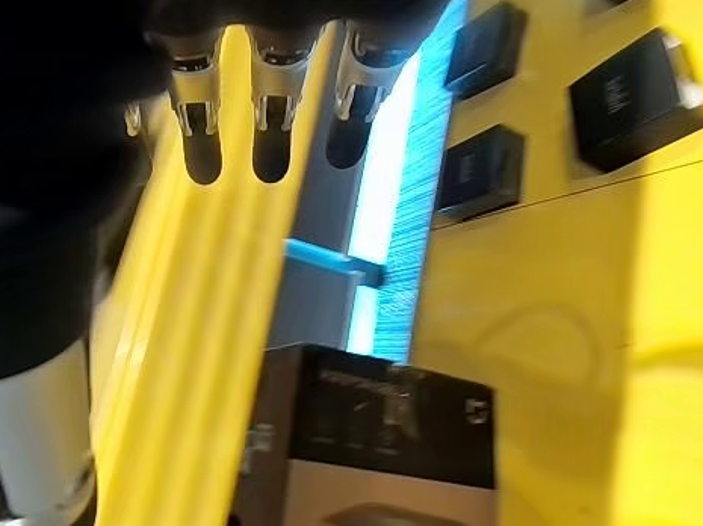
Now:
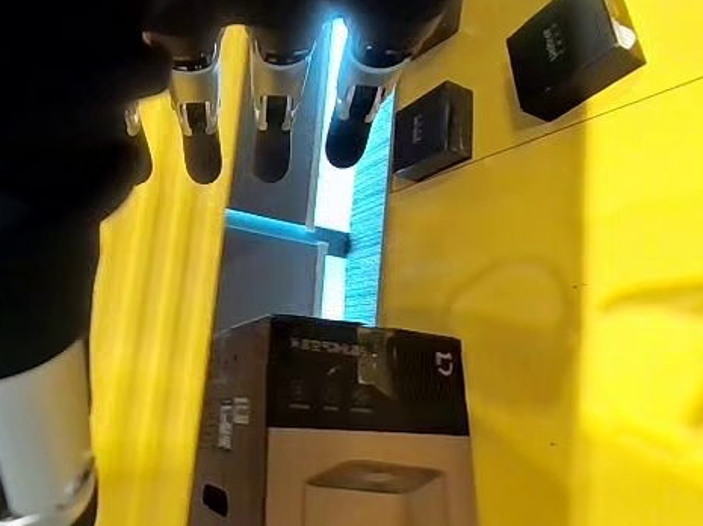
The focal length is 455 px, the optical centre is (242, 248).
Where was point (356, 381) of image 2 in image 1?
[382, 420]
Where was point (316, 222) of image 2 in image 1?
[351, 252]
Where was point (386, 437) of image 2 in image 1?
[408, 482]
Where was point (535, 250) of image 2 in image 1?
[582, 304]
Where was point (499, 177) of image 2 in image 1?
[548, 225]
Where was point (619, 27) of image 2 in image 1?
[685, 86]
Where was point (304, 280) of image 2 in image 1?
[334, 309]
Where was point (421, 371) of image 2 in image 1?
[449, 416]
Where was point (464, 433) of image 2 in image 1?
[490, 486]
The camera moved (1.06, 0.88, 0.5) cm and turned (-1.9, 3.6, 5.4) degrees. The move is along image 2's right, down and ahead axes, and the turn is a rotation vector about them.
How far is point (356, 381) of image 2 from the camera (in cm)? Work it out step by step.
Match in image 1: (382, 420)
Lens distortion: small
Corrected for the turn = (382, 420) rotated by (1.9, -3.6, -5.4) degrees = (364, 388)
Disparity in x = 364 − 356 = 8 px, too small to triangulate
Estimated depth ≈ 47.4 cm
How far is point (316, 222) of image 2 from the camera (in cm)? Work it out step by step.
Match in image 1: (351, 252)
Lens distortion: small
Corrected for the turn = (351, 252) rotated by (1.9, -3.6, -5.4) degrees = (320, 228)
Disparity in y = 228 − 222 = 6 px, too small to triangulate
Estimated depth ≈ 98.5 cm
